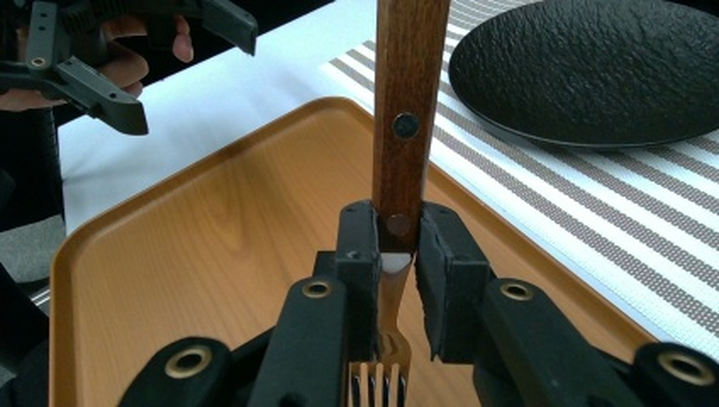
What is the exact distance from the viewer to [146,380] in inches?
2.03

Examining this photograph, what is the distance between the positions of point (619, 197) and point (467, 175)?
3.71 inches

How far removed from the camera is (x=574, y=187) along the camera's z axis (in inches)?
9.47

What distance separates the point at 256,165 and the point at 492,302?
0.276 meters

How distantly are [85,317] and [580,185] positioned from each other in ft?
1.126

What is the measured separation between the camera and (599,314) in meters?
0.181

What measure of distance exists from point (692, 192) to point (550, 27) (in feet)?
0.651

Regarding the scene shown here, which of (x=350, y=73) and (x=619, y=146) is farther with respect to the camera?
(x=350, y=73)

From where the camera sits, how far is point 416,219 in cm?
9.4

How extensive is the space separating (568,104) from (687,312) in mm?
163

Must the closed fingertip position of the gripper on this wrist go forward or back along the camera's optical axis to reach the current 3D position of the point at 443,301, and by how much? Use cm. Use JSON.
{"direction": "back", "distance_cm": 3.8}

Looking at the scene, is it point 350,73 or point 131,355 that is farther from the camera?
point 350,73

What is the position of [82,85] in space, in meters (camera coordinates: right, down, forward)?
(-0.130, -0.055, 0.172)

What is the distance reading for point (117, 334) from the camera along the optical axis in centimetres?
23.4

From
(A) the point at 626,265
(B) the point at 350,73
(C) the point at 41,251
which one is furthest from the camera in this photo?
(C) the point at 41,251

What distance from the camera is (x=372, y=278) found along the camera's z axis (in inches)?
2.90

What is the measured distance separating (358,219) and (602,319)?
0.520 feet

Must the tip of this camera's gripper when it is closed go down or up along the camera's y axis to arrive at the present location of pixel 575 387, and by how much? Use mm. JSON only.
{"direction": "down", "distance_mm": 17}

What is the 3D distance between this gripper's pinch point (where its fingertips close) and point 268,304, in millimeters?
142

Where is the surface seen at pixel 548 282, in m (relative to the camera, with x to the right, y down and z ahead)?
(0.103, 0.043, 0.199)

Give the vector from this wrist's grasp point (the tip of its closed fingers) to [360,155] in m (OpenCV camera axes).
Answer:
(-0.008, -0.045, 0.183)

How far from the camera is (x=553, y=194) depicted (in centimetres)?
24.1

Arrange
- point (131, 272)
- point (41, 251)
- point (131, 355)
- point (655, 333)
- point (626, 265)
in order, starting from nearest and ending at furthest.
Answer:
point (655, 333)
point (626, 265)
point (131, 355)
point (131, 272)
point (41, 251)

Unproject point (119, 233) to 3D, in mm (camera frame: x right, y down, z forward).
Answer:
(-192, 24, 294)

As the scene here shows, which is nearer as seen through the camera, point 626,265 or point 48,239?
point 626,265

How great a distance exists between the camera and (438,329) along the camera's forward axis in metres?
0.078

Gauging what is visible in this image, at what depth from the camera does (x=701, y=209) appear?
21.4 cm
